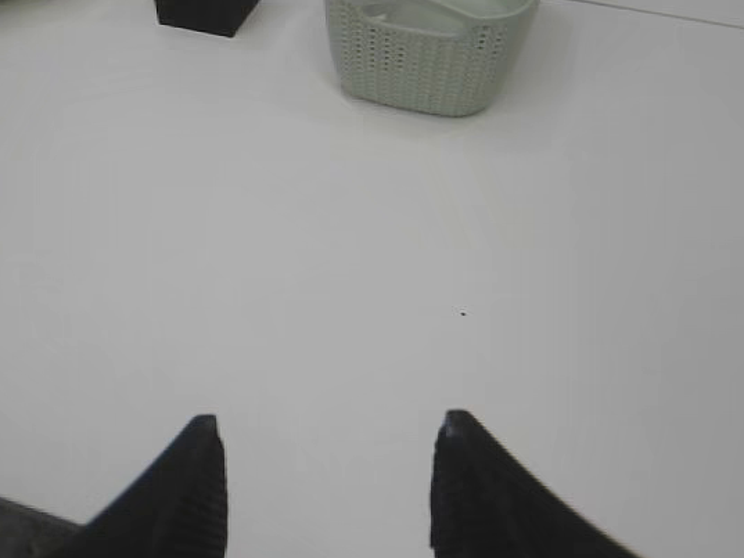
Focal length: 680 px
Relative to the hand, does the basket @ (430,46) fall on the left or right?

Right

wrist cam says up or down from the gripper axis for the basket @ (430,46)?

Up

Is the gripper going to be short of the basket @ (430,46) even after moving 8.3 inches in the direction it points? Reply YES or NO.

YES

